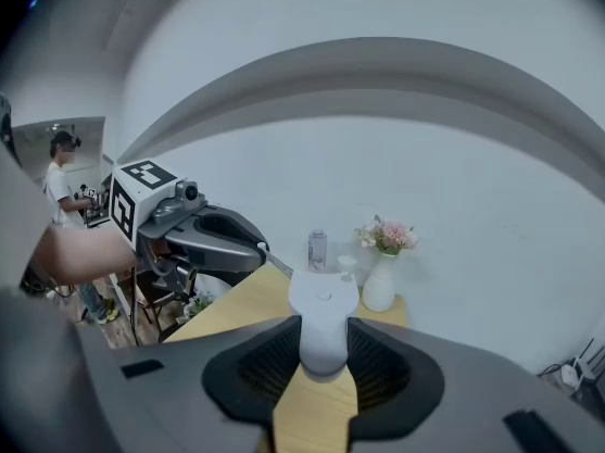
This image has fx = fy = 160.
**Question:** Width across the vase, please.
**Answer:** About 8.1 centimeters

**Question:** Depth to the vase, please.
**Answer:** About 46.5 centimeters

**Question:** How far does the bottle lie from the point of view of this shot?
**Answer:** About 51.3 centimeters

